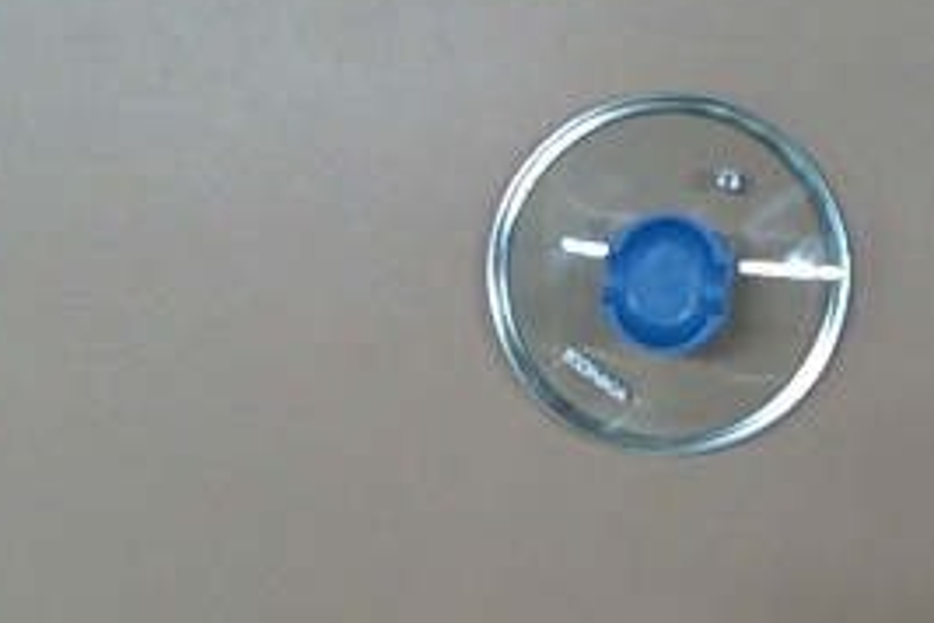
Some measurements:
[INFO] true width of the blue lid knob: 5cm
